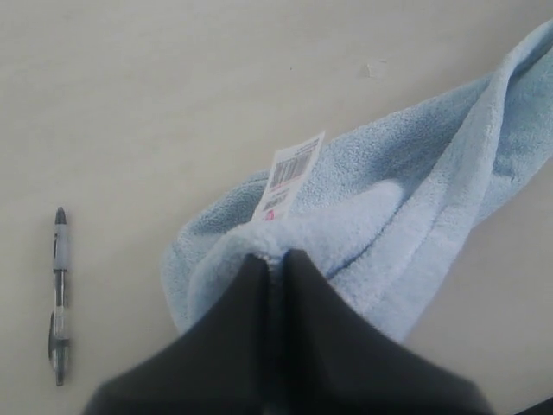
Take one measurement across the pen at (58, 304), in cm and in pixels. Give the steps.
Physical size: about 14.4 cm
Endpoints: (58, 208), (58, 386)
Size in the image = 386 - 208 = 178 px
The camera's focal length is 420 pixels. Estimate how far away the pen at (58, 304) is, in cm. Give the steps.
Distance = focal length * physical size / size in the image = 420 * 14.4 / 178 = 34.0 cm
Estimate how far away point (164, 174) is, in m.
0.387
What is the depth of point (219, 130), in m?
0.399
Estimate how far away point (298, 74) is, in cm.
41.4
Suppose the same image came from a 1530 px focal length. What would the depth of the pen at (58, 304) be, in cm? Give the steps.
Distance = focal length * physical size / size in the image = 1530 * 14.4 / 178 = 123.8 cm
